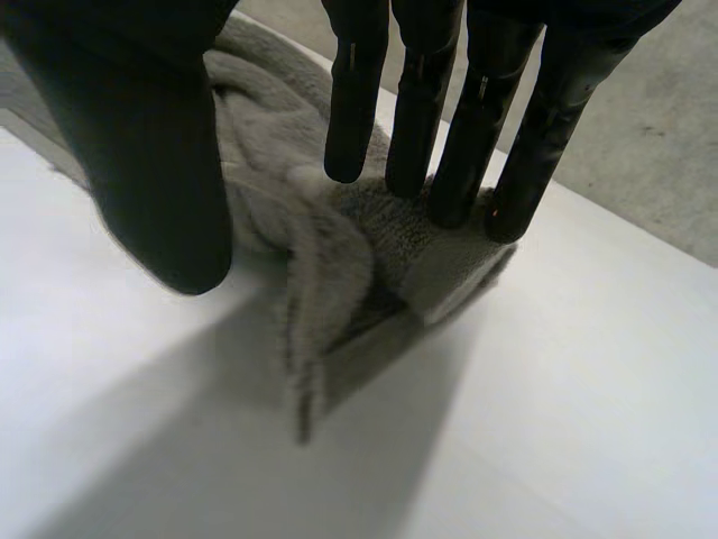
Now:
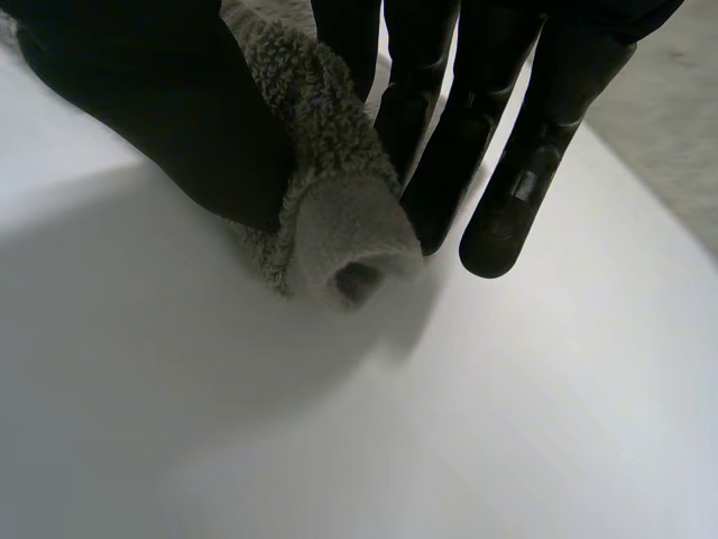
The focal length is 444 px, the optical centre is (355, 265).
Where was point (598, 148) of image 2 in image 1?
[608, 217]
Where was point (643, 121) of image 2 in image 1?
[639, 185]
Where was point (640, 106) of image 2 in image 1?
[631, 173]
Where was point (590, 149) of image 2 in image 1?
[601, 220]
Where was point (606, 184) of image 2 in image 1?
[627, 248]
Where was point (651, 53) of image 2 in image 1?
[626, 131]
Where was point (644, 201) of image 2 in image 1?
[666, 253]
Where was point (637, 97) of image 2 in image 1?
[627, 167]
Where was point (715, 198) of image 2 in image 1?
out of view
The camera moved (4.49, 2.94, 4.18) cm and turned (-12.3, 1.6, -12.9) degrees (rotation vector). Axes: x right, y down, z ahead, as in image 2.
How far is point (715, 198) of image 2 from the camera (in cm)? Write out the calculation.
In image 1: out of view, so can't triangulate
Depth by eye ≈ 51.9 cm
